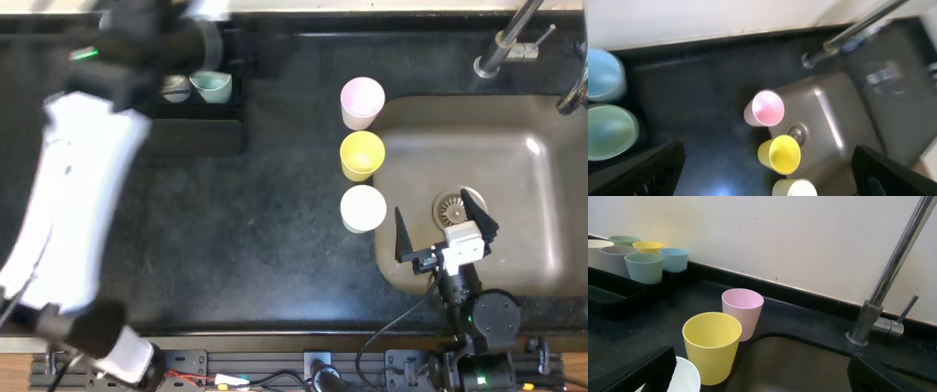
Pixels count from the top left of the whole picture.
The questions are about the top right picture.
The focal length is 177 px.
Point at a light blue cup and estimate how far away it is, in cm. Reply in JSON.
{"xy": [603, 73], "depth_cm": 27.2}
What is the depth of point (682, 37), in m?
0.333
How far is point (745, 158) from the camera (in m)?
0.403
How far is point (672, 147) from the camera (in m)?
0.086
